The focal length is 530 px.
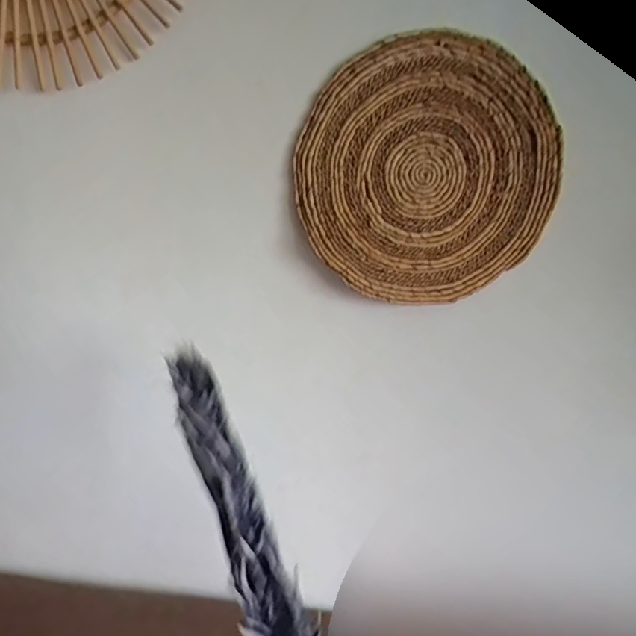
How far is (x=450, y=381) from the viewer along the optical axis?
880 millimetres

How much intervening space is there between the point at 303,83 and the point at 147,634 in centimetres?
89.0

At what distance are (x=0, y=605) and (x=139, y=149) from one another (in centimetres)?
79.6

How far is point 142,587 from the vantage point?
92.5cm

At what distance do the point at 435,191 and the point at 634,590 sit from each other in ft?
2.839

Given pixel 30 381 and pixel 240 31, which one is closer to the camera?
pixel 240 31

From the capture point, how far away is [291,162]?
0.767 m

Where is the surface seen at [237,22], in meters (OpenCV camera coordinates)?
(-0.110, -0.407, 0.731)

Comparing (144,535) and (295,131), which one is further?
(144,535)

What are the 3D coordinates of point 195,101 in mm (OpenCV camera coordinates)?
(-175, -311, 764)

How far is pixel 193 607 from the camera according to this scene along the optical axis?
0.887 m

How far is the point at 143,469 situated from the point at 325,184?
560 mm

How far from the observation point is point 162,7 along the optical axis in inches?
28.87

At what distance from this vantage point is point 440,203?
2.418 feet

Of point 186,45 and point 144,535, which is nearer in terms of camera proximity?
point 186,45

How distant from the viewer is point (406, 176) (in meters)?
0.749

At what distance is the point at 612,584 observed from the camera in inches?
40.37

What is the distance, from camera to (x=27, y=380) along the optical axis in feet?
2.864

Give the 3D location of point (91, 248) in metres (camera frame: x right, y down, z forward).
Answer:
(-0.355, -0.108, 0.833)

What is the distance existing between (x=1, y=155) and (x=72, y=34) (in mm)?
207

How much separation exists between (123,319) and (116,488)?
290 mm
